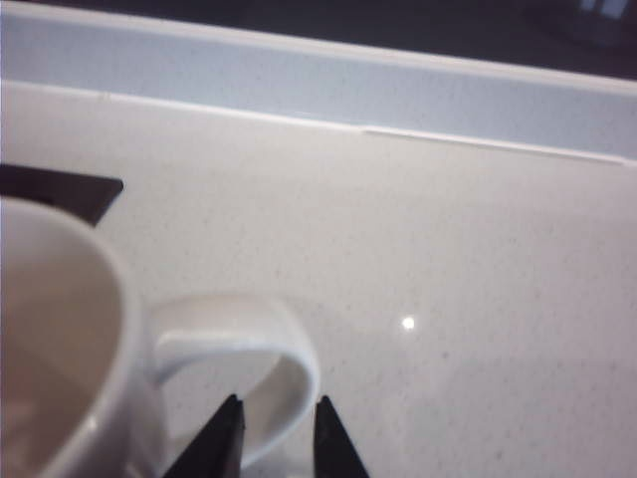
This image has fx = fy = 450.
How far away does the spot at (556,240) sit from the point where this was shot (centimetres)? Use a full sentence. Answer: In this image, the depth of the spot at (556,240) is roughly 26 cm.
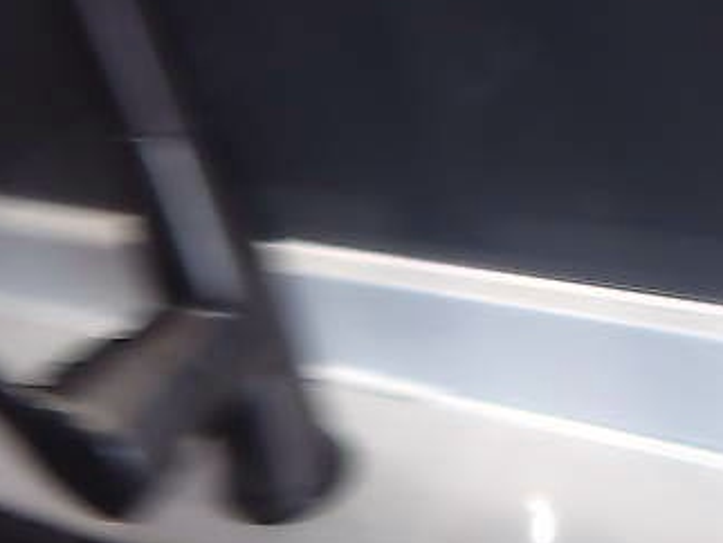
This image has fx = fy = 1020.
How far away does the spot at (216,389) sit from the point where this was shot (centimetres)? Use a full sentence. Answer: In this image, the depth of the spot at (216,389) is roughly 32 cm.
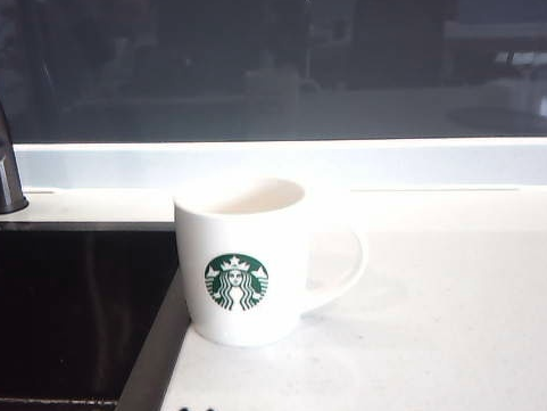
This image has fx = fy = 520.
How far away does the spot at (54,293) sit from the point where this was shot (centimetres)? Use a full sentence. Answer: In this image, the depth of the spot at (54,293) is roughly 39 cm.
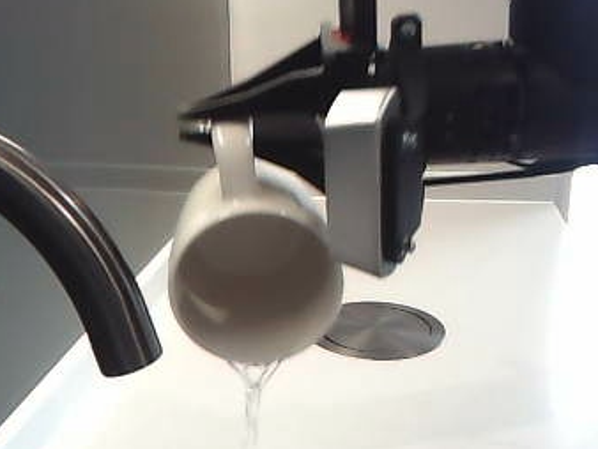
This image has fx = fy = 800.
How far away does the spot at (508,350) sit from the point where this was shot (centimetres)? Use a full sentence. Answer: In this image, the depth of the spot at (508,350) is roughly 98 cm.
